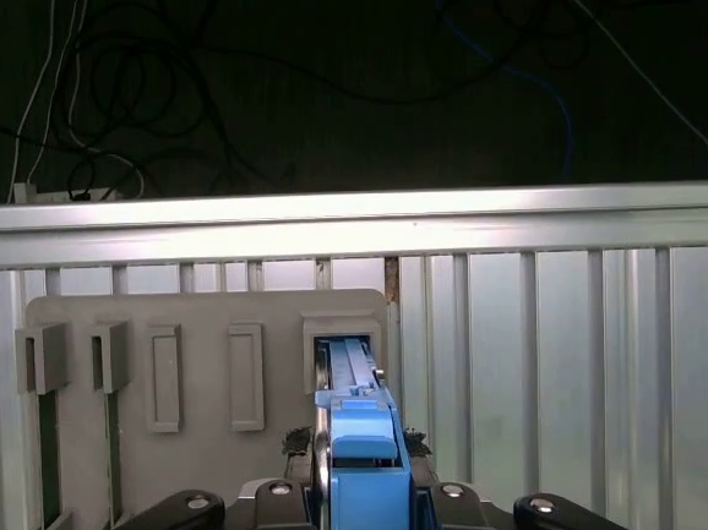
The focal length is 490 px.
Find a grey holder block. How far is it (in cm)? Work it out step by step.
Position in the image: (42, 365)
Edges: (40, 326), (42, 395)
Apparent size = √((42 - 40)² + (395 - 326)²) = 69 px
Real size ≈ 3.6 cm
Depth = focal length · real size / apparent size = 490 · 3.6 / 69 = 25.6 cm
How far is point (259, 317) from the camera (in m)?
0.273
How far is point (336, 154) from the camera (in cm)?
110.7
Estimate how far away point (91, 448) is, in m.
0.273
